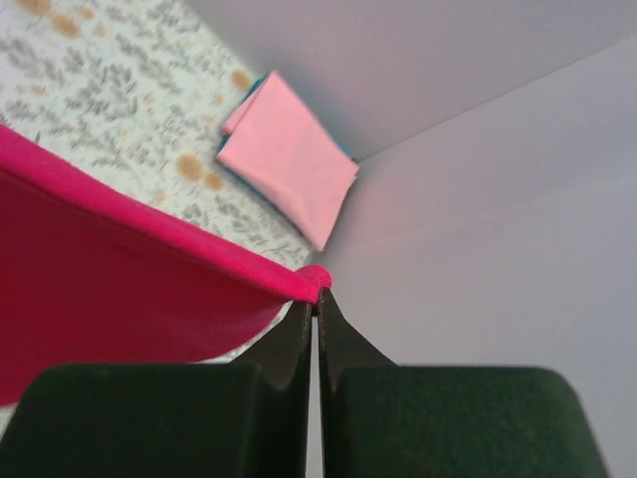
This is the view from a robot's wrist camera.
dist point (78, 100) to point (70, 122)?
A) 3.4 centimeters
B) 1.0 centimeters
C) 1.8 centimeters
D) 0.5 centimeters
A
dist point (109, 30) to point (72, 81)?
A) 10.2 centimeters
B) 16.3 centimeters
A
dist point (156, 29) to point (571, 189)?
A) 60.2 centimeters
B) 105.1 centimeters
A
Work out how far point (70, 122) is from the camera's viewpoint.
A) 46.6 centimeters
B) 31.9 centimeters
A
Which is the more faraway one, point (133, 438) or point (109, 30)?
A) point (109, 30)
B) point (133, 438)
A
How much distance separates the camera from point (156, 29)?
A) 33.6 centimeters
B) 11.6 centimeters
C) 19.8 centimeters
D) 57.2 centimeters
D
